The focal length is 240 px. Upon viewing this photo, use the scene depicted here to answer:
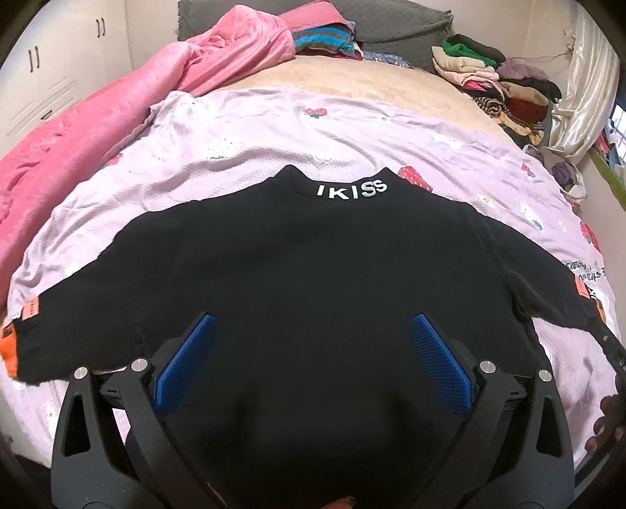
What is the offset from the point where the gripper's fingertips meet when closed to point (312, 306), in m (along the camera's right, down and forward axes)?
(0.000, 0.012, 0.064)

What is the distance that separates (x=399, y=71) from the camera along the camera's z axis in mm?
1045

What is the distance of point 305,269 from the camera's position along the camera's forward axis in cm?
21.3

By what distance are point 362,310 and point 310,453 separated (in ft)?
0.406

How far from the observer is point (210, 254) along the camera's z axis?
8.35 inches

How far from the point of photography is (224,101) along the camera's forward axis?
486mm

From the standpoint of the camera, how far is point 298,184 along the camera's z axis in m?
0.273

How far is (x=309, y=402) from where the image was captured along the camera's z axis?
150 mm

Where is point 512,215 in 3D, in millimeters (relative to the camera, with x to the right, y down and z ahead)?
(351, -60, 312)

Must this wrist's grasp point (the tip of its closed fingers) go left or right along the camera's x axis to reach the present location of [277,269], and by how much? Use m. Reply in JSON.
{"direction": "left", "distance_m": 0.031}

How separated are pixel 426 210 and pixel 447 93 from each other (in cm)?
108.3

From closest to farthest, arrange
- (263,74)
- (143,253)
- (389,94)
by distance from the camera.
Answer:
(143,253) → (389,94) → (263,74)

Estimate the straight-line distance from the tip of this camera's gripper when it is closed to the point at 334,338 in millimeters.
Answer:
64

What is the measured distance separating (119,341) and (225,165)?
25.0 cm

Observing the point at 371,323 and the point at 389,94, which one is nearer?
the point at 371,323

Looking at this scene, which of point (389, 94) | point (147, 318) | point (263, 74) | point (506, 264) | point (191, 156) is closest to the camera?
point (147, 318)

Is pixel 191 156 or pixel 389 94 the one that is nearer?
pixel 191 156

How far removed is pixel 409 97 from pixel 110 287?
37.72 inches

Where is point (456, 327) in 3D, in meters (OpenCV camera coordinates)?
(0.136, 0.074, 0.189)

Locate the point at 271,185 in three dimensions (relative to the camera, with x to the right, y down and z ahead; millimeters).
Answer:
(-47, -74, 268)

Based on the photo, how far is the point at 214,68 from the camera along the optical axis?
0.598 meters

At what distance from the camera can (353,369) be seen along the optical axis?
6.58 inches

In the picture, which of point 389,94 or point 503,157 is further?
point 389,94

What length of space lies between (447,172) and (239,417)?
43.7cm

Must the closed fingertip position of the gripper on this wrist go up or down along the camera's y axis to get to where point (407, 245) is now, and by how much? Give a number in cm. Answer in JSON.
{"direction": "up", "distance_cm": 3.9}

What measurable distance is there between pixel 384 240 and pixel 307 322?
117mm

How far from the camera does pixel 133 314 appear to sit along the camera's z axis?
16.6 cm
